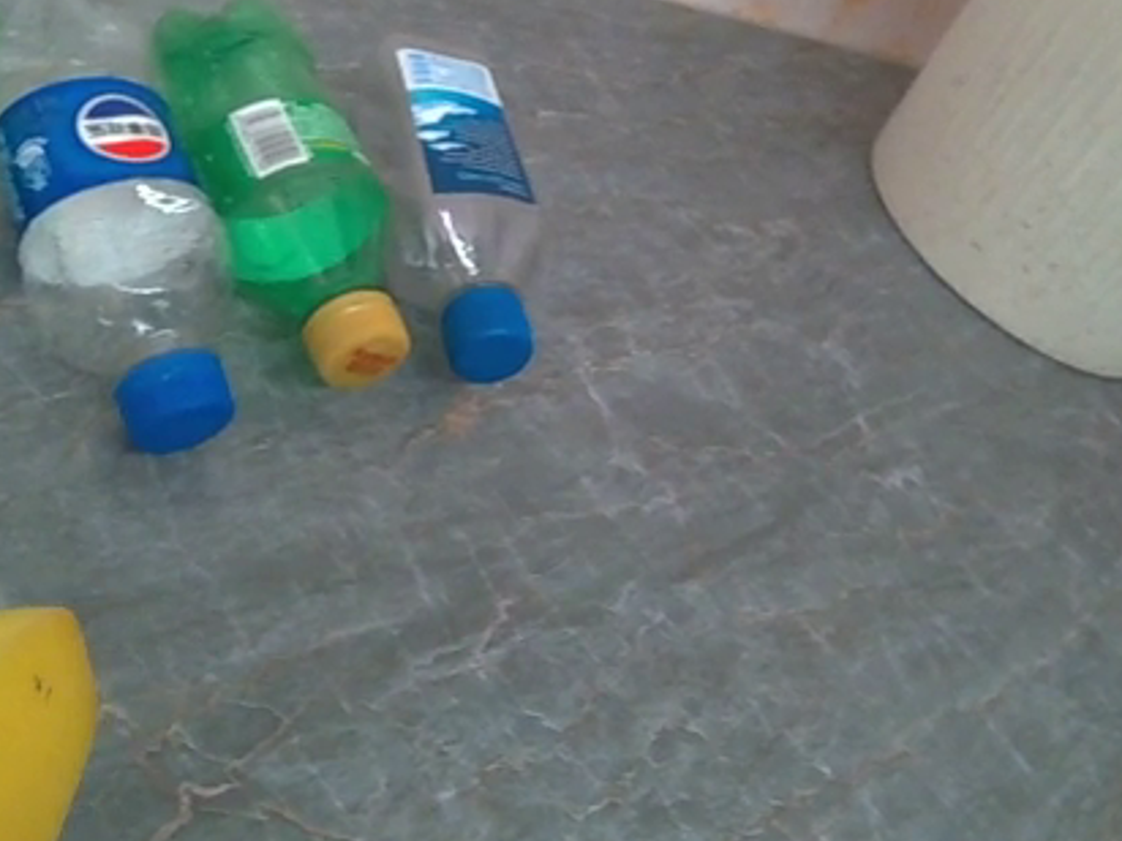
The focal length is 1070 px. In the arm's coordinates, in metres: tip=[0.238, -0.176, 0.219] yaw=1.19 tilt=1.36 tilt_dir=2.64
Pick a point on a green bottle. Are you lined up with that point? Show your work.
Green bottle: pixel (273, 170)
Where the gripper would land, going straight down: below the picture
Error right in the picture ≈ -0.046 m
Error up in the picture ≈ 0.233 m
Picture right, in the arm's axes = (cos(yaw), sin(yaw)) = (cos(1.19), sin(1.19)) = (0.372, 0.928)
Picture up, in the arm's axes = (-sin(yaw), cos(yaw)) = (-0.928, 0.372)
Move = error right × picture right + error up × picture up = -0.046 × (0.372, 0.928) + 0.233 × (-0.928, 0.372) = (-0.233, 0.044) m
Goal = tip + move = (0.238, -0.176) + (-0.233, 0.044) = (0.005, -0.132) m
Length of the move = √((-0.233)² + 0.044²) = 0.237 m
Lined up (within 0.02 m)? 0.237 ≥ 0.02, so no
